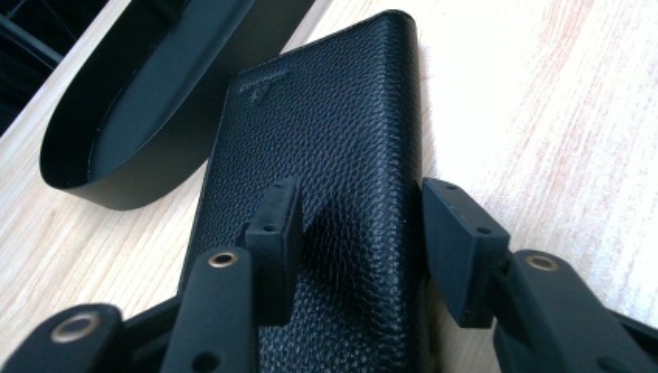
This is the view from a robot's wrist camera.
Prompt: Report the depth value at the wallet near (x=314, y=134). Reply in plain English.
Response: Around 11.9 cm.

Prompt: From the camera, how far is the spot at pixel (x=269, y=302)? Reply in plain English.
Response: About 7.5 cm.

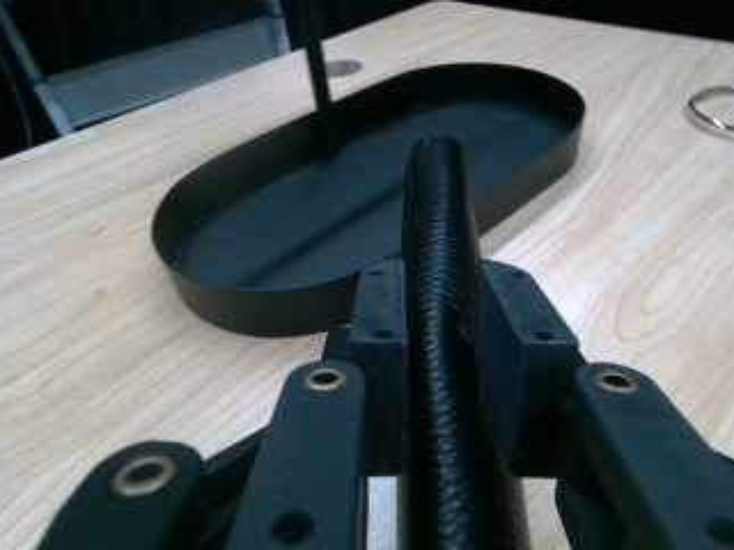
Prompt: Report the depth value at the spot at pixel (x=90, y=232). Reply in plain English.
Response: Around 32.4 cm.

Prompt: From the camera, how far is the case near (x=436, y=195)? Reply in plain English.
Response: About 16.0 cm.

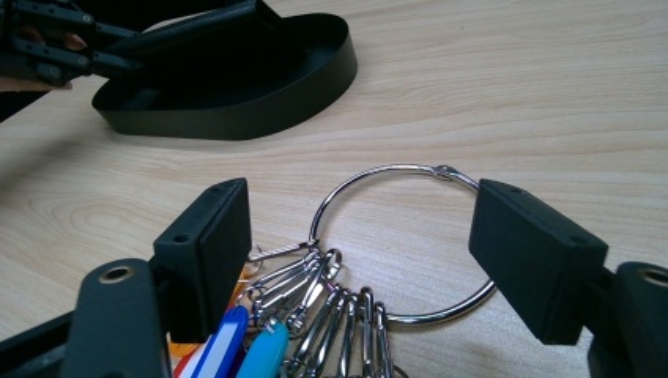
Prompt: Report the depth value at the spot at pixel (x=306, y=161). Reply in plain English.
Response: Around 21.8 cm.

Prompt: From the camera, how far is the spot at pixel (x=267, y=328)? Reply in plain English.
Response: About 13.0 cm.

